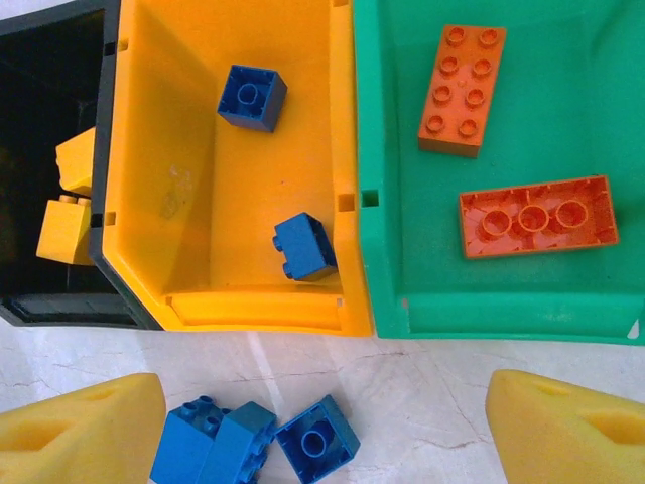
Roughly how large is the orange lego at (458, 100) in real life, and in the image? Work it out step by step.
True span ≈ 6.6 cm
Opposite edges: (446, 153), (475, 27)
Span in pixels = √((475 - 446)² + (153 - 27)²) = 129 px
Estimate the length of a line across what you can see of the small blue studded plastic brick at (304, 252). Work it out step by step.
True span ≈ 3.5 cm
Opposite edges: (291, 218), (316, 280)
Span in pixels = √((316 - 291)² + (280 - 218)²) = 67 px
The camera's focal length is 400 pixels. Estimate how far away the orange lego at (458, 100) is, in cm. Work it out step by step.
Distance from the camera = focal length · true span / span in pixels = 400 · 6.6 / 129 = 20.5 cm
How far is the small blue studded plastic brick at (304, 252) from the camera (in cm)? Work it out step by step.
Distance from the camera = focal length · true span / span in pixels = 400 · 3.5 / 67 = 20.9 cm
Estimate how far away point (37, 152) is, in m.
0.272
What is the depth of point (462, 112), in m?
0.200
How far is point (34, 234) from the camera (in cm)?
26.8
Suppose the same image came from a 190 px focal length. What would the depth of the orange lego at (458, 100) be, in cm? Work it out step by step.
Distance from the camera = focal length · true span / span in pixels = 190 · 6.6 / 129 = 9.7 cm
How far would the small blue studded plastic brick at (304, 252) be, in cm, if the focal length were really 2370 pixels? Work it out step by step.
Distance from the camera = focal length · true span / span in pixels = 2370 · 3.5 / 67 = 123.8 cm
